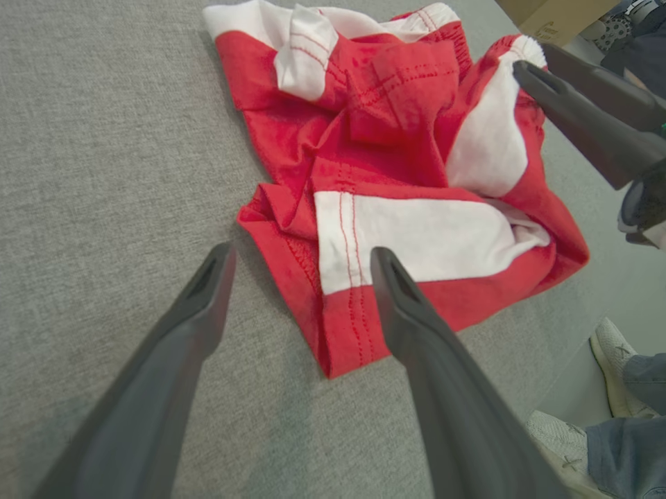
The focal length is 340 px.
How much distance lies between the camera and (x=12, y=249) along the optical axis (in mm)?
95

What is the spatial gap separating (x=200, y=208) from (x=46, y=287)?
60 millimetres

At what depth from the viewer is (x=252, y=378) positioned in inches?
5.03

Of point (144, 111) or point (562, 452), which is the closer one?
point (144, 111)

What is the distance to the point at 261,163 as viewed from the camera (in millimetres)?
156

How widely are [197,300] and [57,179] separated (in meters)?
0.079

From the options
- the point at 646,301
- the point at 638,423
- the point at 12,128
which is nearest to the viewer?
the point at 12,128

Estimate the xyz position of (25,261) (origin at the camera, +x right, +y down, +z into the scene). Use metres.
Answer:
(-0.098, 0.004, 0.096)

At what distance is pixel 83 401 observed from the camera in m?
0.096

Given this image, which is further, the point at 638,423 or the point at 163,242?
the point at 638,423

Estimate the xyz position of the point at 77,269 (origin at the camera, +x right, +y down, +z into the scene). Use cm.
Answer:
(-8.6, 0.7, 10.4)

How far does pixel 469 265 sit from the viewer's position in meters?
0.169

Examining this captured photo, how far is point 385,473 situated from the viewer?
15.3 centimetres

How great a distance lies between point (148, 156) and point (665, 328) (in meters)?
1.473

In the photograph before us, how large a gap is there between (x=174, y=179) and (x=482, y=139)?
142 millimetres

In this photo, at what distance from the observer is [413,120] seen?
0.157 meters

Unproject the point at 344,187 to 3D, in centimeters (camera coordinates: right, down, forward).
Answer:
(0.5, -2.7, 14.9)

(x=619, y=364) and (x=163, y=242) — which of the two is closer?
(x=163, y=242)

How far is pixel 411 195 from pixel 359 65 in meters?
0.065

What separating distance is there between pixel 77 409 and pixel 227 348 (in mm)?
51

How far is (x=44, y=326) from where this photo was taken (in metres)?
0.095

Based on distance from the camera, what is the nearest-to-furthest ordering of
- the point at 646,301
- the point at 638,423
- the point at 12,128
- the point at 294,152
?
the point at 12,128 → the point at 294,152 → the point at 638,423 → the point at 646,301

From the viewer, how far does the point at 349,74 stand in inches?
6.09
